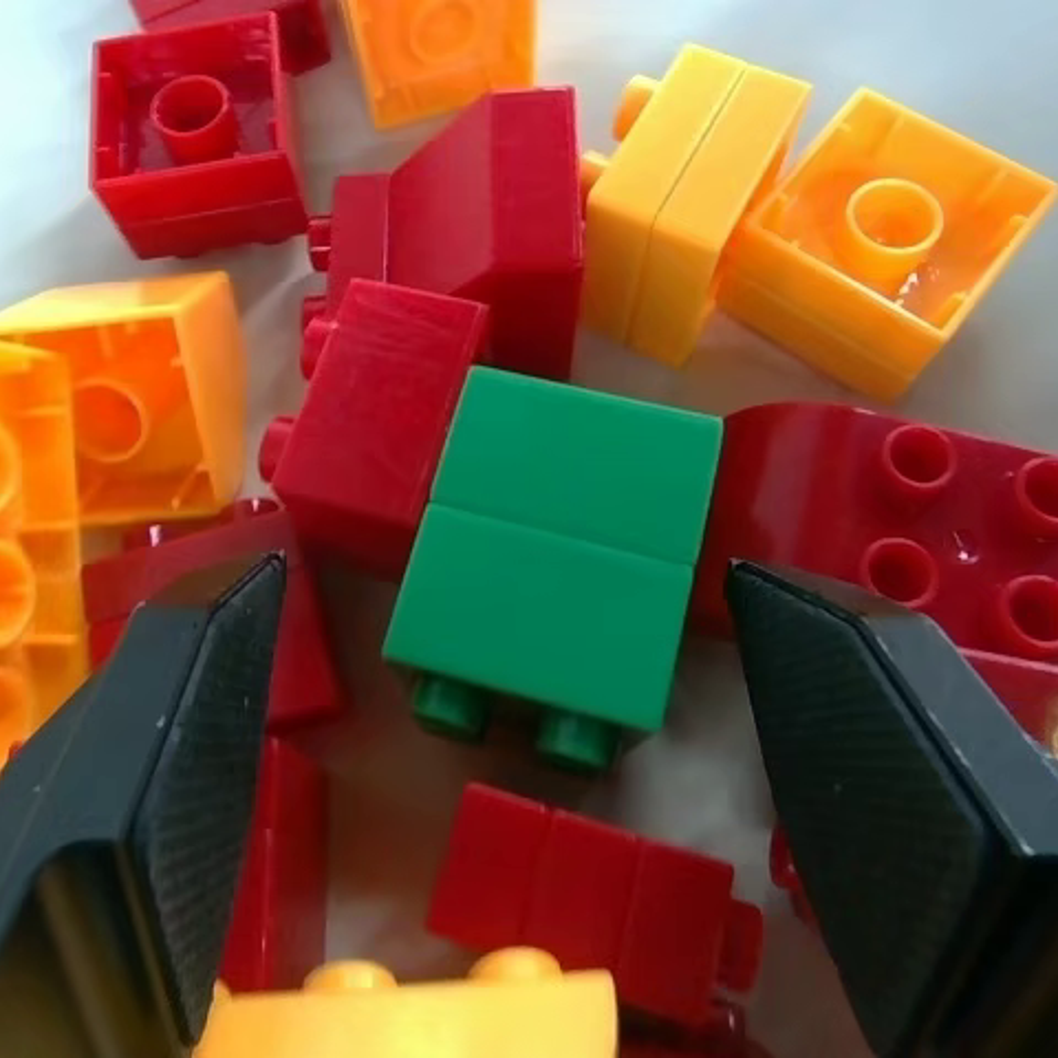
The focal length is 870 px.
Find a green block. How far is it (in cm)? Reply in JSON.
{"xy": [613, 472], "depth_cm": 9.8}
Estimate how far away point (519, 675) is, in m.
0.092
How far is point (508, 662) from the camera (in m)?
0.093
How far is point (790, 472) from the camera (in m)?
0.106
